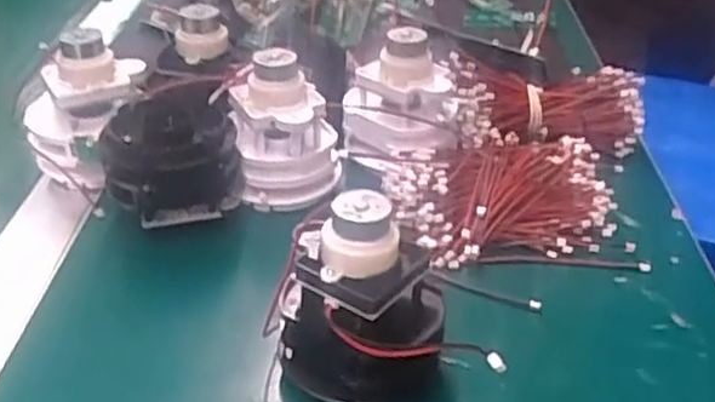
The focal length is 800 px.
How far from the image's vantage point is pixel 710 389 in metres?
0.352

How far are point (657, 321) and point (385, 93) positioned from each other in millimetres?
193

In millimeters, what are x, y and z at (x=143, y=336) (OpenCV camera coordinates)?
(-97, 61, 368)

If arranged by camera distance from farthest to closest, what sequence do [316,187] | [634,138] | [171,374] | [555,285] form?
[634,138]
[316,187]
[555,285]
[171,374]

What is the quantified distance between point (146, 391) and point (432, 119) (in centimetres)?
22.5

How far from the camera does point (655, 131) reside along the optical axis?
0.927 m

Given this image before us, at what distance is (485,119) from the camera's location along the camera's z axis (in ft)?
1.663

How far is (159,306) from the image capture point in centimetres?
38.9

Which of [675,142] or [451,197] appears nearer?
[451,197]

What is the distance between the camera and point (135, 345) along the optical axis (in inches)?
14.25

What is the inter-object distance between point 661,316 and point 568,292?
46 mm

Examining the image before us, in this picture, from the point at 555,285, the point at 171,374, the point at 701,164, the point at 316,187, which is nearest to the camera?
the point at 171,374

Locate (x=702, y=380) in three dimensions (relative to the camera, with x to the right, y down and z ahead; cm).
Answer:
(15.6, 8.1, 35.7)

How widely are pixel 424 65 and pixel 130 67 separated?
0.172 meters

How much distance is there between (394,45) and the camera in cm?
46.4

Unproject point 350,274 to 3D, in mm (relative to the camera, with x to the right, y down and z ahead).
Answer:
(-3, 29, 315)

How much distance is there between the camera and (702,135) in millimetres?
925

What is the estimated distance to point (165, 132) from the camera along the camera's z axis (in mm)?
422

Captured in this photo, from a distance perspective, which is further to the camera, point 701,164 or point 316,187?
point 701,164

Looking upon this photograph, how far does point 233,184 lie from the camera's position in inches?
17.35

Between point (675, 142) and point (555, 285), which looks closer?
point (555, 285)

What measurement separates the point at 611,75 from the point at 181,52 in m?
0.275

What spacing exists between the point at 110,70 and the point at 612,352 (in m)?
0.304
